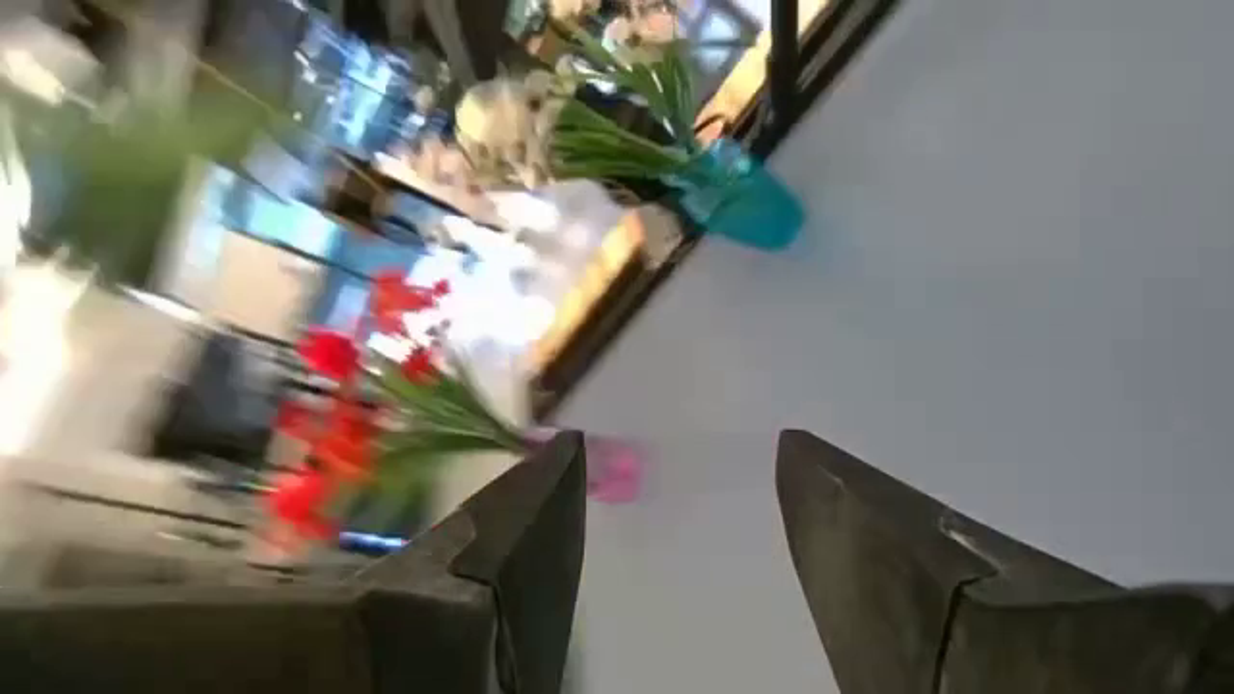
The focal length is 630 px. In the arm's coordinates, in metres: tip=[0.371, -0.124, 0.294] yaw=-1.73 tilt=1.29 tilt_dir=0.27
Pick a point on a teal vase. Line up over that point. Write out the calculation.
Teal vase: at (743, 203)
Spot straight below the gripper: right of the image
Offset right in the image: about -0.125 m
Offset up in the image: about 0.377 m
Image right, in the arm's axes = (cos(yaw), sin(yaw)) = (cos(-1.73), sin(-1.73)) = (-0.159, -0.987)
Image up, in the arm's axes = (-sin(yaw), cos(yaw)) = (0.987, -0.159)
Move = offset right * image right + offset up * image up = -0.125 * (-0.159, -0.987) + 0.377 * (0.987, -0.159) = (0.392, 0.063) m
New position = tip + move = (0.371, -0.124) + (0.392, 0.063) = (0.763, -0.061) m
Distance to move = sqrt(0.392^2 + 0.063^2) = 0.397 m
Already lined up (within 0.02 m)? 0.397 >= 0.02, so no
